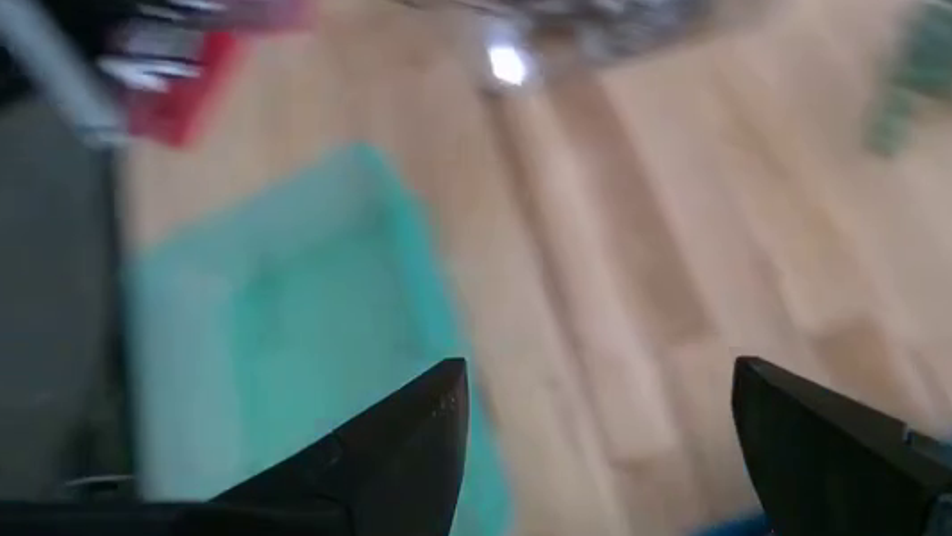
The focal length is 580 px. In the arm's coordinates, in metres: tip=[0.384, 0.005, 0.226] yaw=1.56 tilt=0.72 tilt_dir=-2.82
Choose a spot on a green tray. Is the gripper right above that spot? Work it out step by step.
Green tray: pixel (295, 317)
Spot straight below the gripper: (691, 441)
Gap right in the picture ~ -0.270 m
Gap up in the picture ~ 0.088 m
Picture right, in the arm's axes = (cos(yaw), sin(yaw)) = (cos(1.56), sin(1.56)) = (0.011, 1.000)
Picture up, in the arm's axes = (-sin(yaw), cos(yaw)) = (-1.000, 0.011)
Move = gap right * picture right + gap up * picture up = -0.270 * (0.011, 1.000) + 0.088 * (-1.000, 0.011) = (-0.091, -0.269) m
Target = tip + move = (0.384, 0.005) + (-0.091, -0.269) = (0.293, -0.264) m
Distance to move = sqrt((-0.091)**2 + (-0.269)**2) = 0.284 m
Lined up (within 0.02 m)? 0.284 >= 0.02, so no
